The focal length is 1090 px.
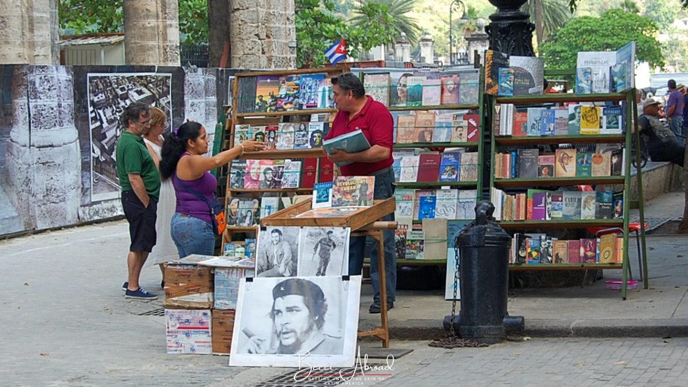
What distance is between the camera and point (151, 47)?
68.4 feet

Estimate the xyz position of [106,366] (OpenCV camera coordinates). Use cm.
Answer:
(-163, 119, 749)

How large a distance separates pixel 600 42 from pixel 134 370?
75.6 meters

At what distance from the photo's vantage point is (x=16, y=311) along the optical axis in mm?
9617

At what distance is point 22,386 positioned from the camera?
6.89m

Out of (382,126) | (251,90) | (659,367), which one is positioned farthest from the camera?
(251,90)

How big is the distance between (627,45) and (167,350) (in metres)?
4.49

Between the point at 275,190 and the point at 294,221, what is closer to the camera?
the point at 294,221

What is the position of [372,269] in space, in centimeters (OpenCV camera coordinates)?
(23, 62, 881)

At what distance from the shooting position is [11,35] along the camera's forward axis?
56.6ft

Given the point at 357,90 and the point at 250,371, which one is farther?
the point at 357,90

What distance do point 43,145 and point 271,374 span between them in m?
8.43

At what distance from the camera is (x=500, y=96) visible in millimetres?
9539

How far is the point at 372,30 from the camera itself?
32.3 m

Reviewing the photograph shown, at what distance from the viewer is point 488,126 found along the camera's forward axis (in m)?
9.76

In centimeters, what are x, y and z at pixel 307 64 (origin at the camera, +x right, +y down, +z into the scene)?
(-103, -358, 3027)

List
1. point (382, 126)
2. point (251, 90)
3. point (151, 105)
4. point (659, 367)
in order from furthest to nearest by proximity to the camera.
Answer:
point (151, 105)
point (251, 90)
point (382, 126)
point (659, 367)

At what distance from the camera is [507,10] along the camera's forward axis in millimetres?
10797

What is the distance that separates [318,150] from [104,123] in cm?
719

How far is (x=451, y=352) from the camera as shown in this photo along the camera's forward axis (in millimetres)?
7742

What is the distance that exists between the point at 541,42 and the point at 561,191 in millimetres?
67704

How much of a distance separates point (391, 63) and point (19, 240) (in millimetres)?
17810

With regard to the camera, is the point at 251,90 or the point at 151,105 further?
the point at 151,105
